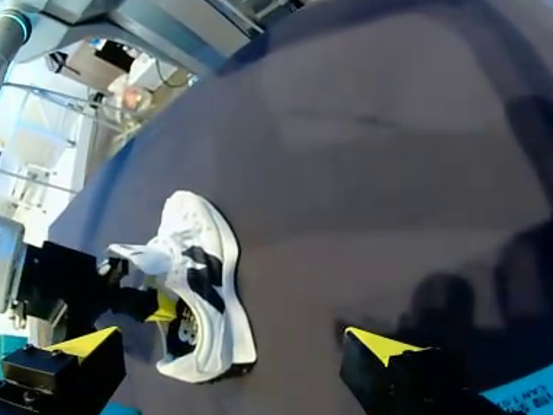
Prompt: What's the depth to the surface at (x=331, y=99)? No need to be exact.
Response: 0.41 meters

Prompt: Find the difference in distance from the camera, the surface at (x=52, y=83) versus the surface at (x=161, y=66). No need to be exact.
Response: 0.59 meters

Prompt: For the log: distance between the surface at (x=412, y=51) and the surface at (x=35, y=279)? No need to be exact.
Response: 0.52 meters

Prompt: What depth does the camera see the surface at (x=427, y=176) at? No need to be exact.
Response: 0.32 meters

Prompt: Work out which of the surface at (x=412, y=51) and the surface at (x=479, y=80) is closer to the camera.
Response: the surface at (x=479, y=80)

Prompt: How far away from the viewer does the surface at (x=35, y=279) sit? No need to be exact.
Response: 0.21 meters

